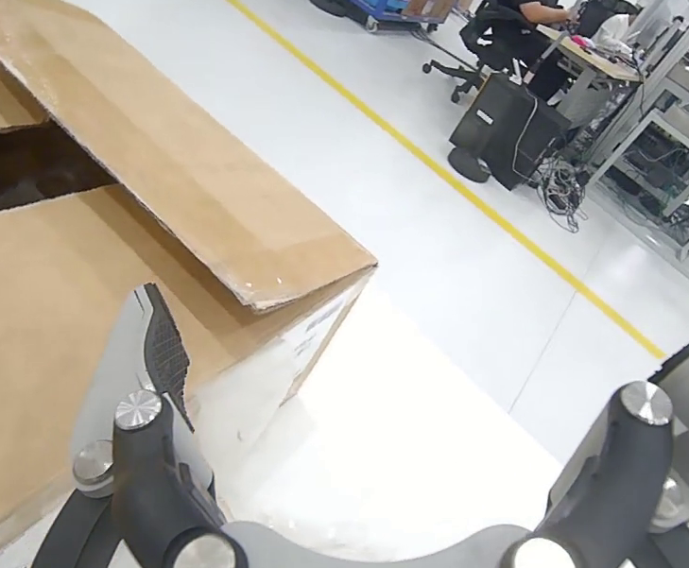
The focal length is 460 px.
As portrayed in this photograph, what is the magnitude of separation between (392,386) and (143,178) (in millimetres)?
302

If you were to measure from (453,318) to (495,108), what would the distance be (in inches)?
55.33

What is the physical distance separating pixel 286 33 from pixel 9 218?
2.679 meters

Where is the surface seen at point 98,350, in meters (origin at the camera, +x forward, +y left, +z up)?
(0.193, 0.097, -0.028)

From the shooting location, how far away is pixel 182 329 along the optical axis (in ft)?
0.696

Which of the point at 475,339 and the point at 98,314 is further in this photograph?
the point at 475,339

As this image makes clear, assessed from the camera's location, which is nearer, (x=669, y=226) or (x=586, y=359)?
(x=586, y=359)

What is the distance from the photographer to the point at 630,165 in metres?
3.235

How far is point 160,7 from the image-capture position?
212.5 centimetres

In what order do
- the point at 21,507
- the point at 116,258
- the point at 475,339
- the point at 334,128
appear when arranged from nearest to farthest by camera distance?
the point at 21,507, the point at 116,258, the point at 475,339, the point at 334,128

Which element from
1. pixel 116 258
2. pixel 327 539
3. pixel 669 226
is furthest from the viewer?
pixel 669 226

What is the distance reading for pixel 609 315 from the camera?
188.9 cm

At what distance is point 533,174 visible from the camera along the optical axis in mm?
2592

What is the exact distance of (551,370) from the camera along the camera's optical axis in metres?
1.533

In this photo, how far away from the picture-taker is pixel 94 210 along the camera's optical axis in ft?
0.768

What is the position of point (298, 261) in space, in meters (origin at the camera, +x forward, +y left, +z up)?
(0.257, 0.026, 0.009)

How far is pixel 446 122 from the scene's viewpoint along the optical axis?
2608mm

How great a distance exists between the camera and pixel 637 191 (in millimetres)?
3203

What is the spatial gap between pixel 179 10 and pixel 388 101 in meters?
1.154

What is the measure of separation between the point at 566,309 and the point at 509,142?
1032 millimetres

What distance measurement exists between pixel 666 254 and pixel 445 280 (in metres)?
1.887

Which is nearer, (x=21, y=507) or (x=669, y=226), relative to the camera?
(x=21, y=507)

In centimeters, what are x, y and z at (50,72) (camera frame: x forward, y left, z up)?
(27.9, 18.2, 12.7)
